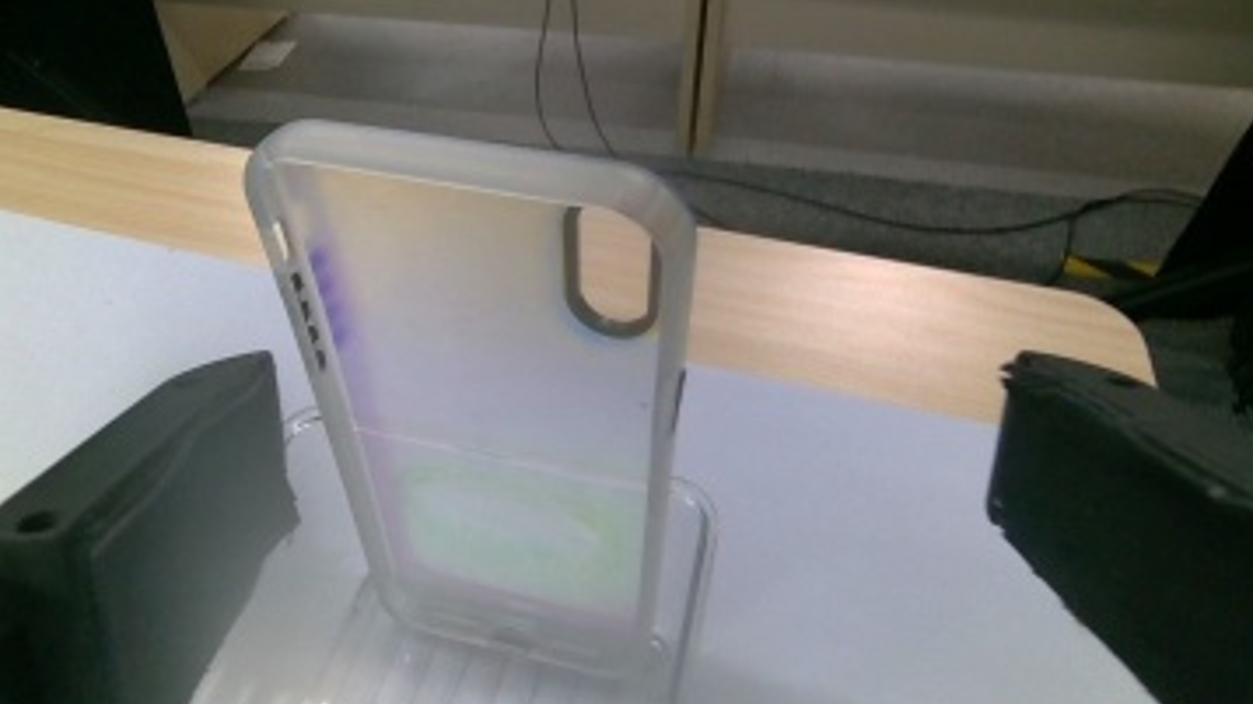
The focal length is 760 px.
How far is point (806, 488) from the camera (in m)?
0.238
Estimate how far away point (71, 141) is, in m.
0.437
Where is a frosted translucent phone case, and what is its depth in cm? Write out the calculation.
Location: (495, 390)
Opposite edges: (313, 378), (674, 423)
Size in pixels = sqrt((674 - 313)^2 + (423 - 378)^2) = 364 px
Physical size: about 7.5 cm
Distance = focal length * physical size / size in pixels = 760 * 7.5 / 364 = 15.7 cm
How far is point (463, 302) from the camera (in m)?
0.134
